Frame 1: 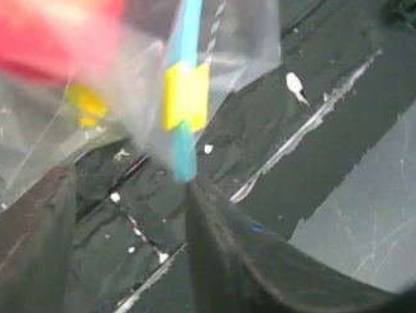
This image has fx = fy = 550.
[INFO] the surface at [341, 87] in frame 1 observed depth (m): 0.455
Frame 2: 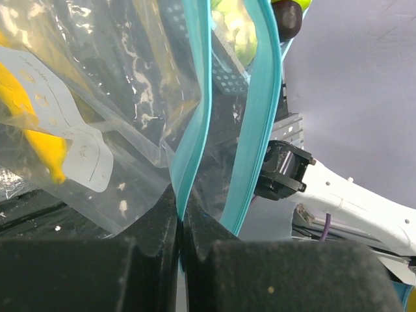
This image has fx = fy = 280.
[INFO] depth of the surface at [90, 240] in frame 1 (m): 0.365
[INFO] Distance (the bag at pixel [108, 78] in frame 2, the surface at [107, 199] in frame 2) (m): 0.143
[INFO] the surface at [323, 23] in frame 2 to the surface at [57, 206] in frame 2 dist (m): 0.624
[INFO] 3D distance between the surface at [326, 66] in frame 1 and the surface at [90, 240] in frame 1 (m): 0.233
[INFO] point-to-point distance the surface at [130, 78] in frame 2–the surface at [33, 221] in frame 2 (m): 0.201
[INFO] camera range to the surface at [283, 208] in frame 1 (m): 0.429
